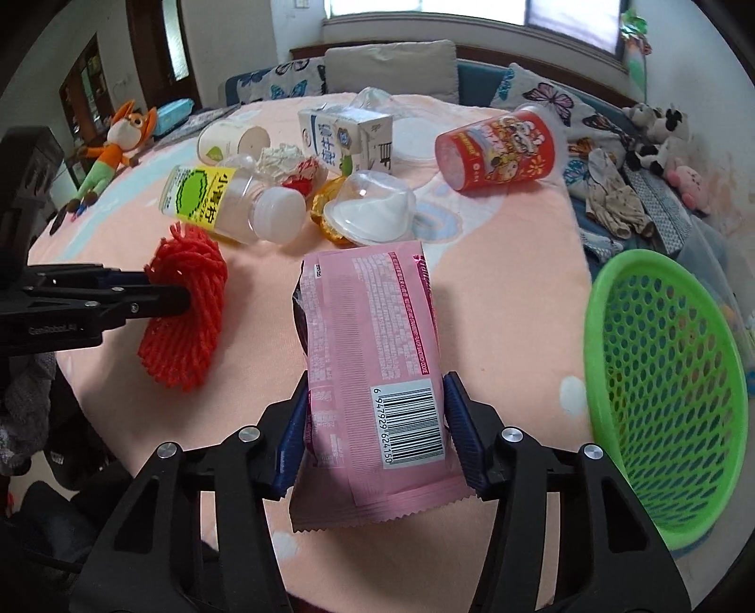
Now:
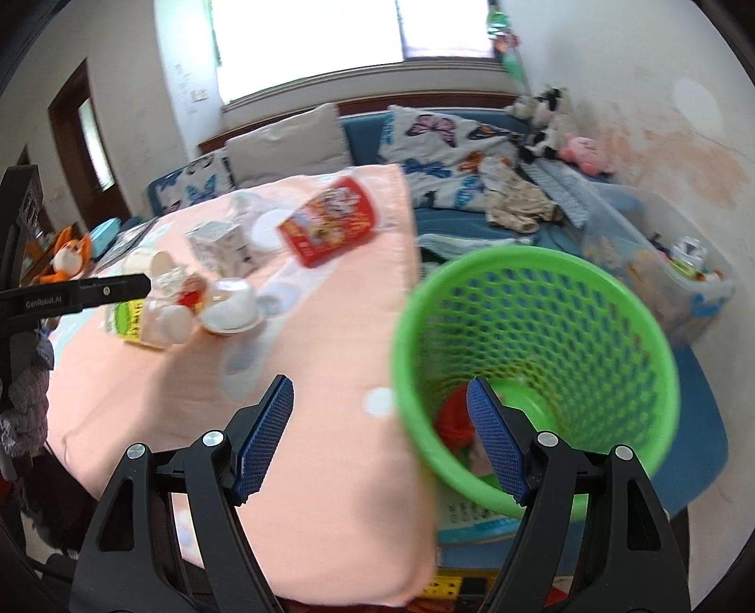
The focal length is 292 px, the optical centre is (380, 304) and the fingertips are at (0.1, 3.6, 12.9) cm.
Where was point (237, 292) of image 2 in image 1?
[393, 193]
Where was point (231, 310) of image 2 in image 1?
[378, 214]
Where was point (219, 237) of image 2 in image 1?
[362, 121]
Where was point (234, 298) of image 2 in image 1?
[386, 200]
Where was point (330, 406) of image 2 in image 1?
[518, 388]
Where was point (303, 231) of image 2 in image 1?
[480, 151]
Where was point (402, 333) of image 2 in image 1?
[594, 317]
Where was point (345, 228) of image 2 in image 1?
[519, 167]
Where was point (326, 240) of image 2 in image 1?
[500, 172]
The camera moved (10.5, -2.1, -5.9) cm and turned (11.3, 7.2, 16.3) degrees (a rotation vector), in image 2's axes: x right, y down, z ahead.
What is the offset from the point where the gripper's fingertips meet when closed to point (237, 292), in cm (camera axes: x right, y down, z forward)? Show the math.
Match in image 1: (393, 193)
Lens distortion: too large to triangulate
Estimated depth ≈ 25.9 cm
Right of the camera ≈ -13.8 cm
Down from the camera ≈ -1.1 cm
From the fingertips = (right, down, depth) − fingertips = (-13.8, -1.1, 25.9) − (0.1, 3.6, 12.9) = (-13.9, -4.7, 13.0) cm
Would closing now pinch that exact spot? no
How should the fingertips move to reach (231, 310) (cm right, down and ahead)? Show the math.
Match in image 1: (378, 214)
Lens distortion: too large to triangulate
Estimated depth ≈ 25.2 cm
Right of the camera ≈ -14.1 cm
Down from the camera ≈ 0.6 cm
From the fingertips = (right, down, depth) − fingertips = (-14.1, 0.6, 25.2) − (0.1, 3.6, 12.9) = (-14.2, -3.0, 12.3) cm
Would closing now pinch that exact spot? no
